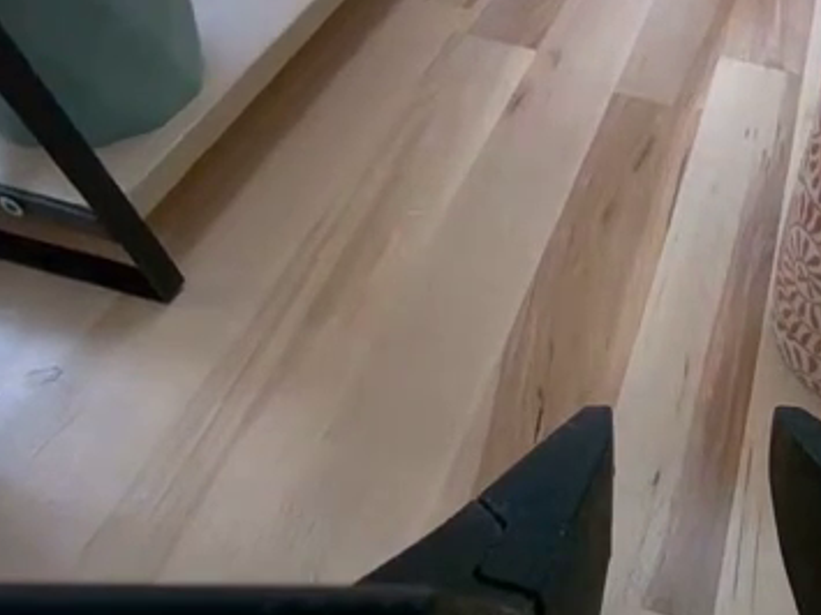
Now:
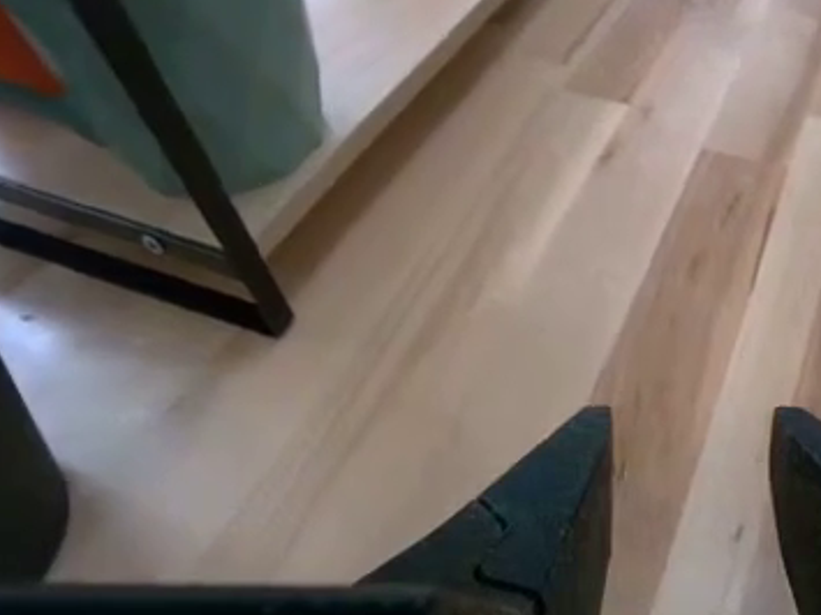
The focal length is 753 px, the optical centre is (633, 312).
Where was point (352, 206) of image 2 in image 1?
[243, 163]
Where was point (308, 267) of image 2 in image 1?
[197, 225]
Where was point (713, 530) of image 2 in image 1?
[631, 476]
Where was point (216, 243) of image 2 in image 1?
[85, 205]
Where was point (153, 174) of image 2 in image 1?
[5, 130]
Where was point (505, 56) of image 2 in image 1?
[404, 0]
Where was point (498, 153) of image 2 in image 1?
[400, 103]
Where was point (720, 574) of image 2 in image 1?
[639, 519]
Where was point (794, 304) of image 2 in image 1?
[709, 247]
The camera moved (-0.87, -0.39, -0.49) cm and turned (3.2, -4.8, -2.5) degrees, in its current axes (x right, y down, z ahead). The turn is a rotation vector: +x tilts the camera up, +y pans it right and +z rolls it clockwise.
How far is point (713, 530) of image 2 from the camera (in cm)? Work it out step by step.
Match in image 1: (631, 476)
Lens distortion: small
Corrected for the turn = (631, 476) rotated by (-3.2, 4.8, 2.5) degrees = (686, 522)
Disparity in x = 686 - 713 = -27 px
Pixels from centre = 686 - 633 = 53 px
Depth = (focal length × move right - pixels from centre × move ahead) / disparity = (753 × (-0.87) - 53 × (-0.49)) / (-27) = (-655.11 - (-25.97)) / (-27) = -629.14 / (-27) = 23.3 cm
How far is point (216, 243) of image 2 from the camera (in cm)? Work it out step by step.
Match in image 1: (85, 205)
Lens distortion: too large to triangulate
Depth ≈ 24.4 cm
